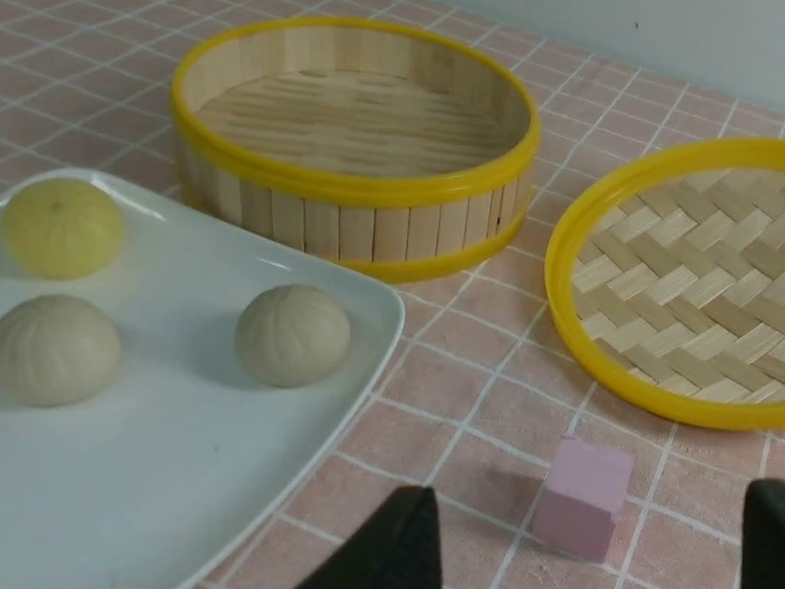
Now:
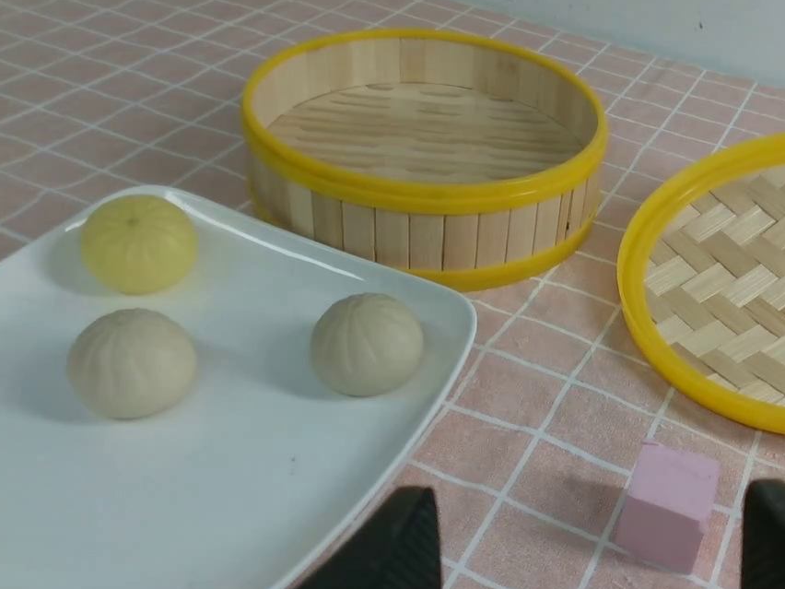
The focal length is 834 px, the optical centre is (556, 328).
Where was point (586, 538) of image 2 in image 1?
[505, 528]
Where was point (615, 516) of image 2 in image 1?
[534, 507]
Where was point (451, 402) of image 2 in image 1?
[378, 393]
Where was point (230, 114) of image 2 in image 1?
[160, 96]
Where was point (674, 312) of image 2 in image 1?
[599, 309]
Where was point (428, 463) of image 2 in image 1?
[353, 454]
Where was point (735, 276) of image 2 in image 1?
[658, 276]
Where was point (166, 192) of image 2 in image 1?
[92, 175]
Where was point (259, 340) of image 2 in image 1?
[184, 329]
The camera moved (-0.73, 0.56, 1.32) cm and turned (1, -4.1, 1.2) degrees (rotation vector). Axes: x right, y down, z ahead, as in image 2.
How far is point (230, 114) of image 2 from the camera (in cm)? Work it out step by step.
In image 1: (160, 96)
Lens distortion: small
Corrected for the turn = (160, 96) rotated by (-1, 4.1, -1.2) degrees = (228, 126)
Disparity in y = 126 − 114 = 12 px
Pixels from centre = 126 − 328 = -202 px
Depth = (focal length × move down − pixels from centre × move ahead) / disparity = (834 × 0.56 − (-202) × 1.32) / 12 = (467.04 − (-266.64)) / 12 = 733.68 / 12 = 61.1 cm
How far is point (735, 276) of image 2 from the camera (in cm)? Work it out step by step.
In image 1: (658, 276)
Lens distortion: small
Corrected for the turn = (658, 276) rotated by (-1, 4.1, -1.2) degrees = (718, 287)
Disparity in x = 718 − 735 = -17 px
Pixels from centre = 718 − 556 = 162 px
Depth = (focal length × move right − pixels from centre × move ahead) / disparity = (834 × (-0.73) − 162 × 1.32) / (-17) = (-608.82 − 213.84) / (-17) = -822.66 / (-17) = 48.4 cm
